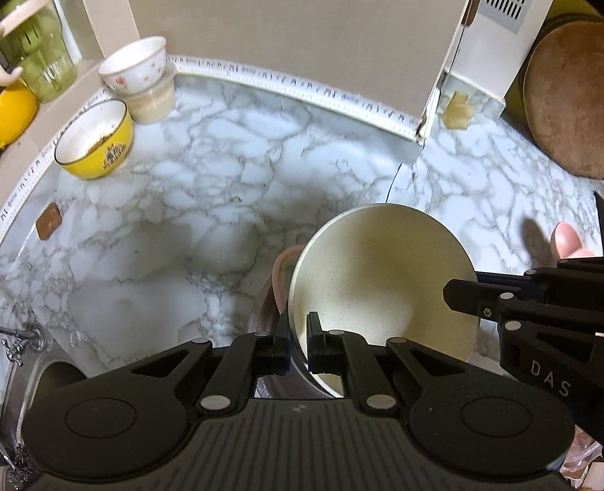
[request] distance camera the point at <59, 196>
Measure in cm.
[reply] It's roughly 33.1 cm from the lens.
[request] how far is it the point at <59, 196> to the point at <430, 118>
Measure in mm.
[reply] Just about 579 mm.
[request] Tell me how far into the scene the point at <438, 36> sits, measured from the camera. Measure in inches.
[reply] I'd say 7.5 in.
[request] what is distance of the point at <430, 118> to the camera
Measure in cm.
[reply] 32.6 cm from the camera.
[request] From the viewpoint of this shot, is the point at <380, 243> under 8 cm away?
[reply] Nope
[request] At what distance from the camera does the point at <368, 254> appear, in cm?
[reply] 16.8 cm.
